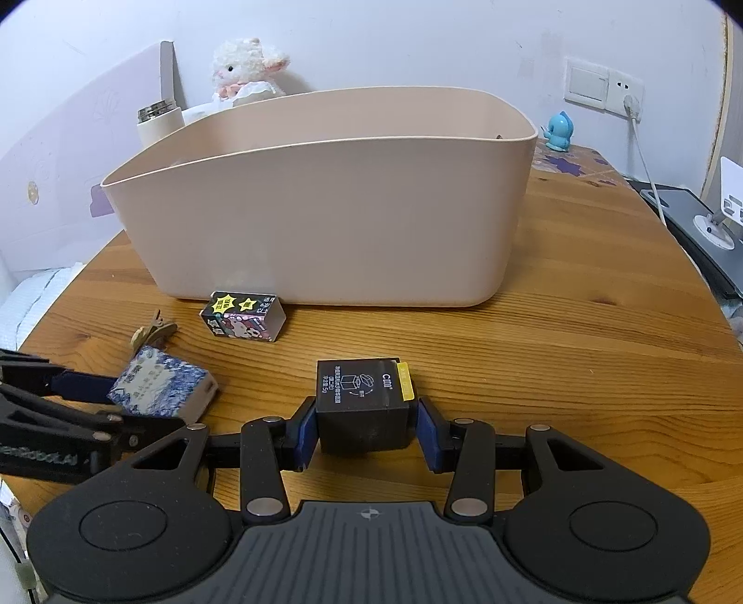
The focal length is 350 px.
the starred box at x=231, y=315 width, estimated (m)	0.030
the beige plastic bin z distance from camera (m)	0.162
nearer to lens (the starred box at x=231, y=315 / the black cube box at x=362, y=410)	black cube box
